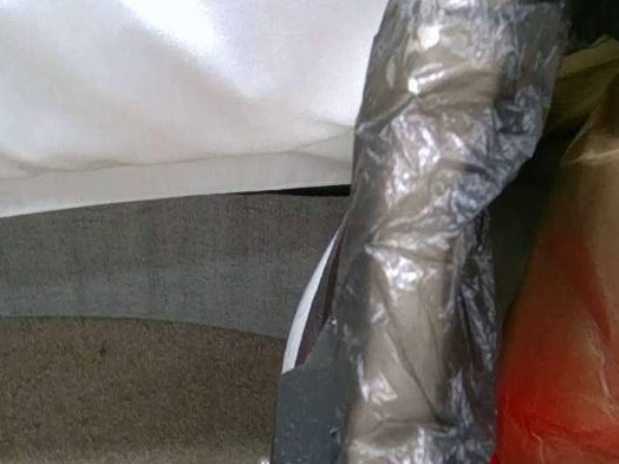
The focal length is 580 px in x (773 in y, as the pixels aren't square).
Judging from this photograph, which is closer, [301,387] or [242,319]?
[301,387]

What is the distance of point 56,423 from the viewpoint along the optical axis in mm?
514

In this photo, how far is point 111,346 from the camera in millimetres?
558

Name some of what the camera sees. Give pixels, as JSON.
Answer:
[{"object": "red wrapper", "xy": [618, 409]}]

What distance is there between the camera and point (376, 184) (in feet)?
0.340

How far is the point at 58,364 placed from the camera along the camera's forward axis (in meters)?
0.542

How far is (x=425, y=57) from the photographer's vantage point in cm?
10.3

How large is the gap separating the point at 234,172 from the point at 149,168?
44mm

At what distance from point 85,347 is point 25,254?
88mm

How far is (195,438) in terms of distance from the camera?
524 mm

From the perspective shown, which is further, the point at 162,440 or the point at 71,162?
the point at 162,440

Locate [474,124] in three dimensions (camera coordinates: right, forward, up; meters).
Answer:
(0.029, 0.104, 0.014)

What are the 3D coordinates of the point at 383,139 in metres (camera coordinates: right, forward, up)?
(0.013, 0.105, 0.012)

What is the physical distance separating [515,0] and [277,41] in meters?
0.149

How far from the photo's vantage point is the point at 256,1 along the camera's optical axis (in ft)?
0.764

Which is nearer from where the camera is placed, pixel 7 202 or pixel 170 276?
pixel 7 202

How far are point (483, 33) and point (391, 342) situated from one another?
4.4 centimetres

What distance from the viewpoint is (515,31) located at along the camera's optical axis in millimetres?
105
